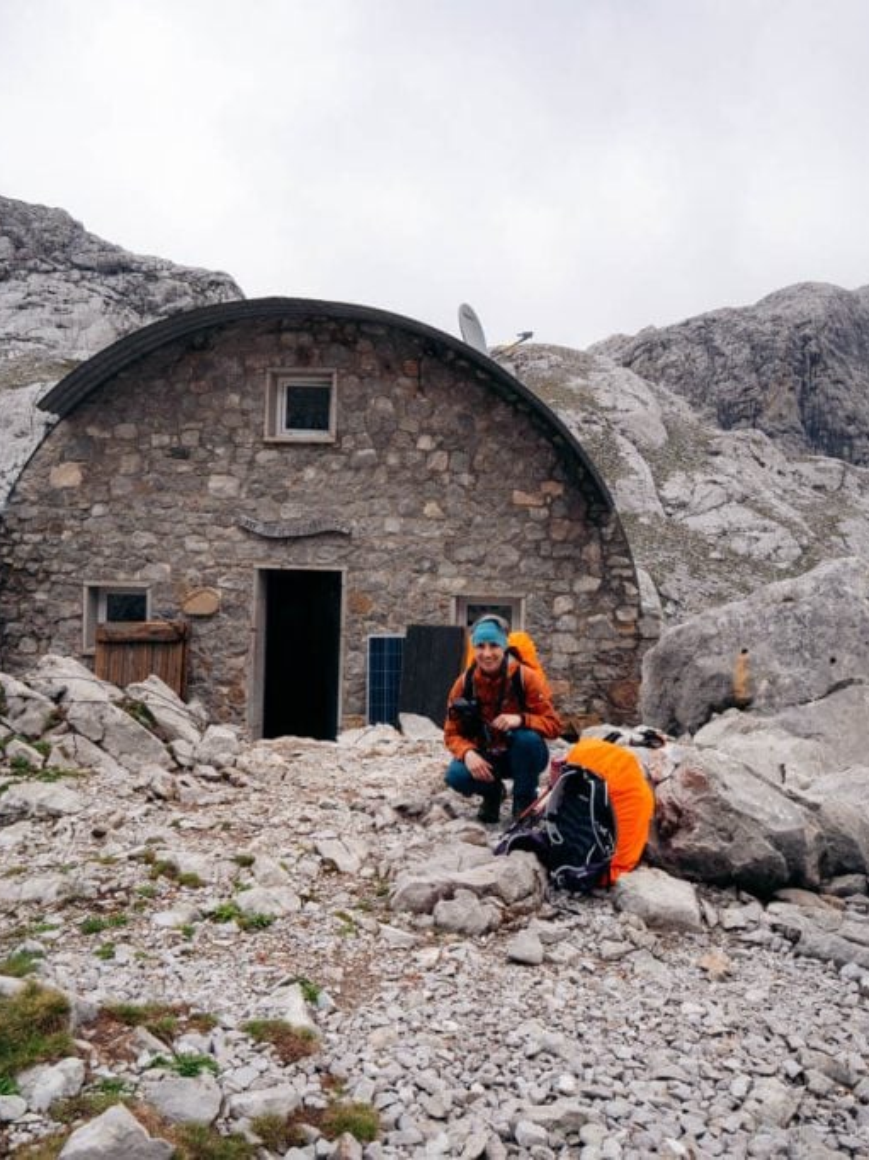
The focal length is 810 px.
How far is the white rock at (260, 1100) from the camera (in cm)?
307.8
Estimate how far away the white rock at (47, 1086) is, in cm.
307.4
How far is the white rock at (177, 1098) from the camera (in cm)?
305.7
